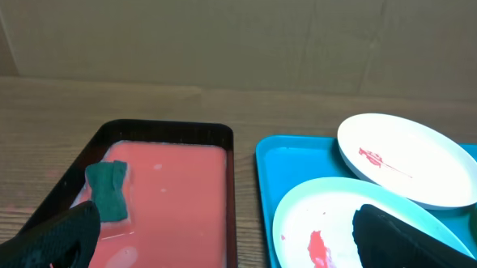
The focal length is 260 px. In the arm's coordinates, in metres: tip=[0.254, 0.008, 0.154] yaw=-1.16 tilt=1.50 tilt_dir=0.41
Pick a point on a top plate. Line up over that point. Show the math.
Top plate: pixel (400, 155)
Going straight down, the gripper lands: below the image
Error right in the image: about 0.276 m
Error up in the image: about 0.256 m
Image right, in the arm's axes = (cos(yaw), sin(yaw)) = (cos(-1.16), sin(-1.16)) = (0.399, -0.917)
Image up, in the arm's axes = (-sin(yaw), cos(yaw)) = (0.917, 0.399)
Move = error right * image right + error up * image up = 0.276 * (0.399, -0.917) + 0.256 * (0.917, 0.399) = (0.345, -0.151) m
Target = tip + move = (0.254, 0.008) + (0.345, -0.151) = (0.599, -0.143) m
Distance to move = sqrt(0.345^2 + (-0.151)^2) = 0.377 m
Already lined up (within 0.02 m)? 0.377 >= 0.02, so no
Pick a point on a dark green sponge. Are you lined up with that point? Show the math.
Dark green sponge: pixel (105, 172)
Going straight down, the gripper lands: below the image
Error right in the image: about -0.132 m
Error up in the image: about 0.168 m
Image right, in the arm's axes = (cos(yaw), sin(yaw)) = (cos(-1.16), sin(-1.16)) = (0.399, -0.917)
Image up, in the arm's axes = (-sin(yaw), cos(yaw)) = (0.917, 0.399)
Move = error right * image right + error up * image up = -0.132 * (0.399, -0.917) + 0.168 * (0.917, 0.399) = (0.101, 0.188) m
Target = tip + move = (0.254, 0.008) + (0.101, 0.188) = (0.355, 0.196) m
Distance to move = sqrt(0.101^2 + 0.188^2) = 0.213 m
Lined up (within 0.02 m)? 0.213 >= 0.02, so no
